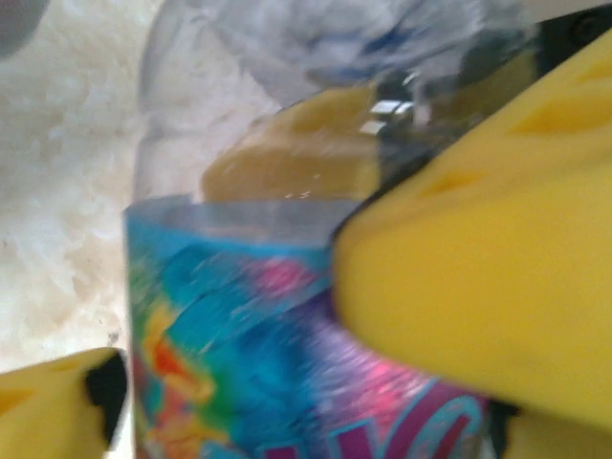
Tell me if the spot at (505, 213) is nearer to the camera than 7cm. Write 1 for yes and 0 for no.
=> 1
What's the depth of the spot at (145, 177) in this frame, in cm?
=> 34
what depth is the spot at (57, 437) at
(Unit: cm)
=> 7
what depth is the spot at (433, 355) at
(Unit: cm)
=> 4
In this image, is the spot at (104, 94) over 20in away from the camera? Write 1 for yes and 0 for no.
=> 0
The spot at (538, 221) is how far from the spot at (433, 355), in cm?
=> 2
